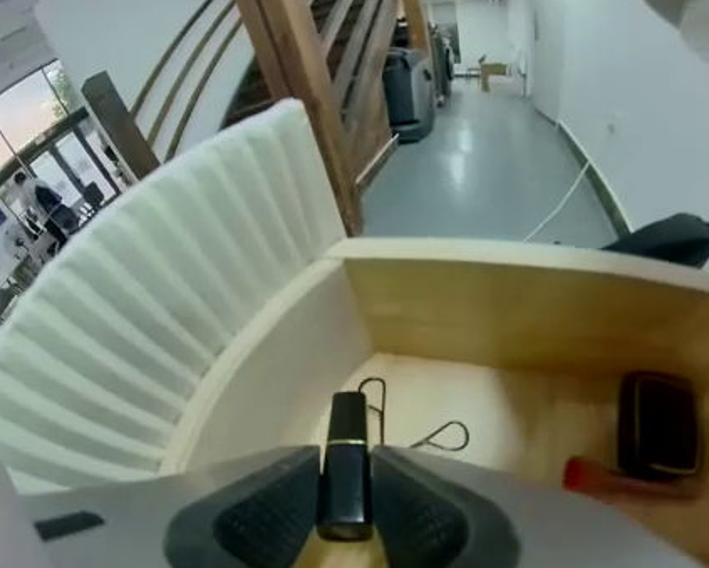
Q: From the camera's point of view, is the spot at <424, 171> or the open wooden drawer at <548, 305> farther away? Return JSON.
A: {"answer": "spot at <424, 171>"}
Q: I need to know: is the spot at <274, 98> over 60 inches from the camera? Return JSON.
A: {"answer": false}
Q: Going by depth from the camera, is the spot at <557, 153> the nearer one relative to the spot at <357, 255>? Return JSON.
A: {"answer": false}
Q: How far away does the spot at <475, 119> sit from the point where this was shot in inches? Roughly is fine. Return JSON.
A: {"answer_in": 87}
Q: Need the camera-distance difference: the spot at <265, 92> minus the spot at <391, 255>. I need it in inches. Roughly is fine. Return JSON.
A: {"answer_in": 62}
